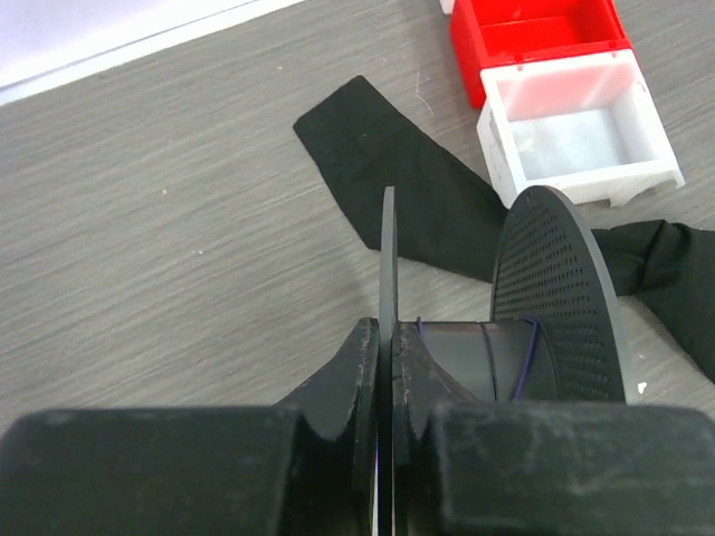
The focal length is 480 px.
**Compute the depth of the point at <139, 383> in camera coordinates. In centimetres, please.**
I'd estimate 42 centimetres.

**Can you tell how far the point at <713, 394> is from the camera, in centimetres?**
41 centimetres or so.

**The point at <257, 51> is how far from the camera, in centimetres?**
The point at <257, 51> sits about 52 centimetres away.

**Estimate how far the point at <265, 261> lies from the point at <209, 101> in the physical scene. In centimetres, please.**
Roughly 18 centimetres in a straight line.

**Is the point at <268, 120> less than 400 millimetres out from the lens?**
no

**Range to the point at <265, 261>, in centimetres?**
45 centimetres, roughly.

